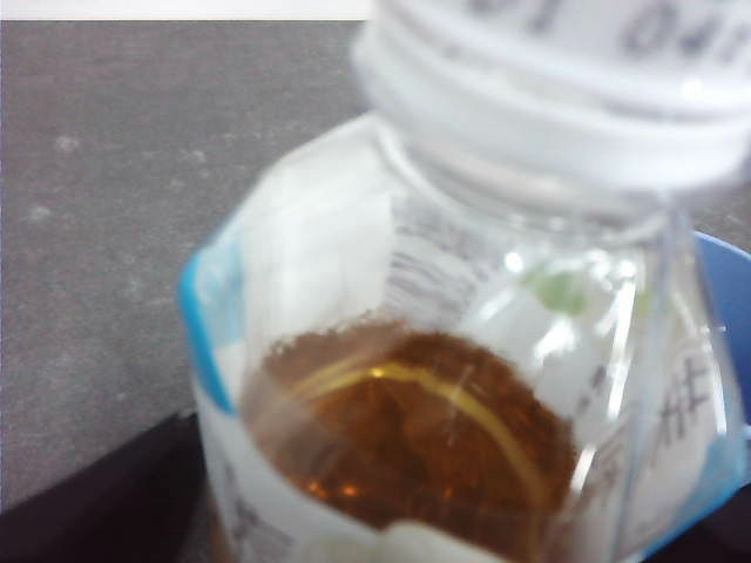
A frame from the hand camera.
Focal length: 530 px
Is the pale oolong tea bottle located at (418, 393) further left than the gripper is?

no

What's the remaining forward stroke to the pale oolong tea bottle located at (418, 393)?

131 mm or so.

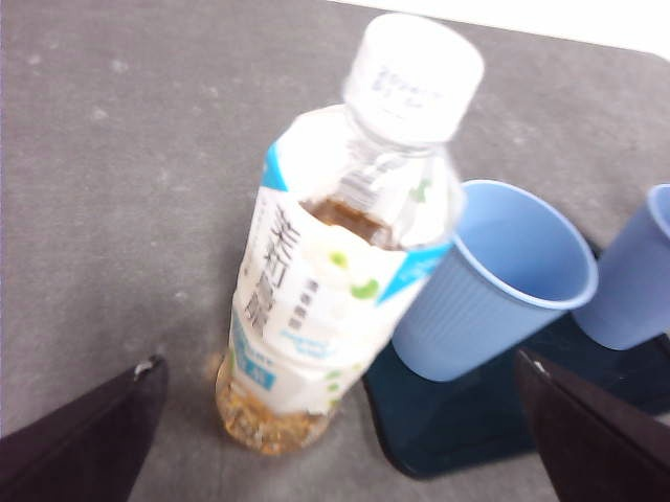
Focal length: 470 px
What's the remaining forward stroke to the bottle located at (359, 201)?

20 mm or so.

